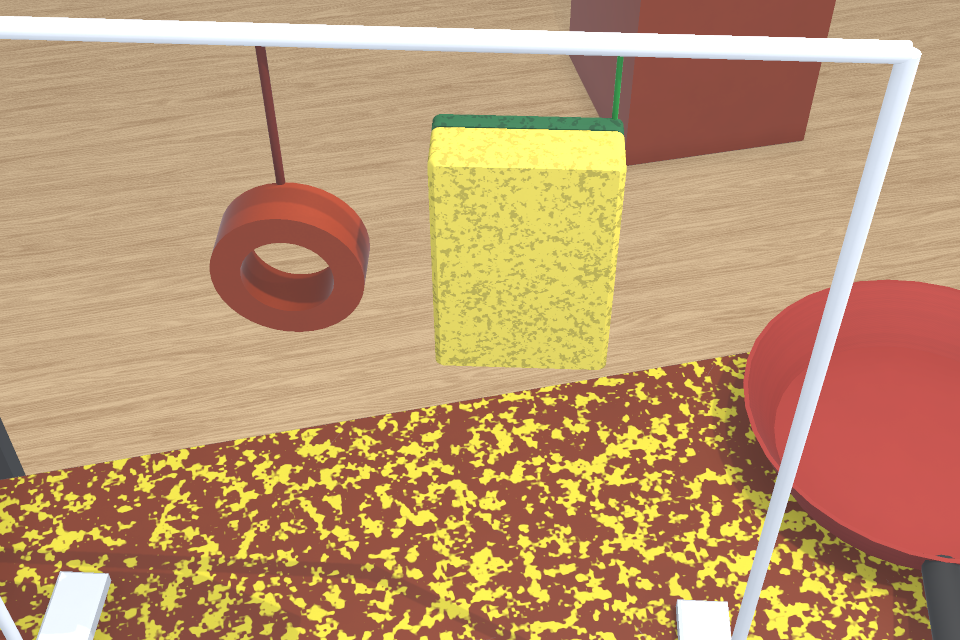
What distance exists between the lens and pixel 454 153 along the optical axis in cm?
36.9

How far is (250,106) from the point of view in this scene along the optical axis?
8.350 feet

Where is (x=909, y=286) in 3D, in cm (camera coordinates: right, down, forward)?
(30.7, -2.4, 86.3)

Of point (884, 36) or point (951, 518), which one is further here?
point (884, 36)

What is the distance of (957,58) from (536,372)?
133.9 centimetres

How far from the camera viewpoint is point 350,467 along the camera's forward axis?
0.806 meters

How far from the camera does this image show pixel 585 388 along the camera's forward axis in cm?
85.5

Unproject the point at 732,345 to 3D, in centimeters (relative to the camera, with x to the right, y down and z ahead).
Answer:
(42.9, 4.3, 205.3)

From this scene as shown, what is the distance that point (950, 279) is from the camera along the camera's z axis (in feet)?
7.108

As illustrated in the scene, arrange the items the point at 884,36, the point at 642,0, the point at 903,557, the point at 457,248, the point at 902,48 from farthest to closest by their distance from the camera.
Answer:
the point at 884,36
the point at 642,0
the point at 903,557
the point at 457,248
the point at 902,48

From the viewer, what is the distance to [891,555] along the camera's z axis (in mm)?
727

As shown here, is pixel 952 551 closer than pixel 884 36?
Yes

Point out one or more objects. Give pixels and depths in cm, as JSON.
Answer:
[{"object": "sponge", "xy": [524, 238], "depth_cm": 38.7}]

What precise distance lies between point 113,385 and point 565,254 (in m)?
1.727

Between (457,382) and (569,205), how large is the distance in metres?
1.626

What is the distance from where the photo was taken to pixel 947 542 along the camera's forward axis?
29.77 inches

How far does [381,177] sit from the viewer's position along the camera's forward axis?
93.55 inches

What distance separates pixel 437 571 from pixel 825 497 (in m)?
0.255
